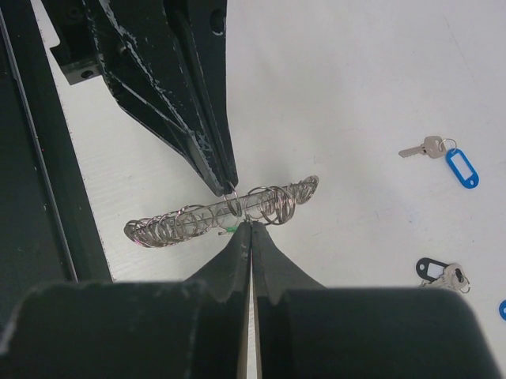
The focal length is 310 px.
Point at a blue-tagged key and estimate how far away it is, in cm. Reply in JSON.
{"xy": [457, 161], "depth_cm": 33.3}
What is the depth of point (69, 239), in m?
0.292
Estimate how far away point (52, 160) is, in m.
0.302
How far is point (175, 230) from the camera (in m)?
0.193
